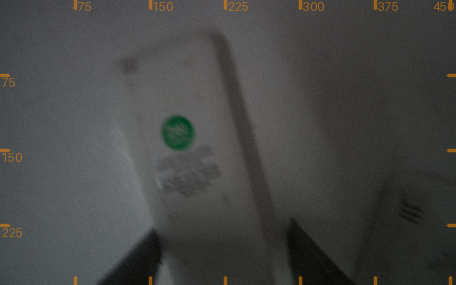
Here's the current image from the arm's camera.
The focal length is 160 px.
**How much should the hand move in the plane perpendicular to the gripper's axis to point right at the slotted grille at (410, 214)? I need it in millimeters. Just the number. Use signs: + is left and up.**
[-91, 22]

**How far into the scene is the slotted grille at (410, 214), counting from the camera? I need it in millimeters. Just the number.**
78

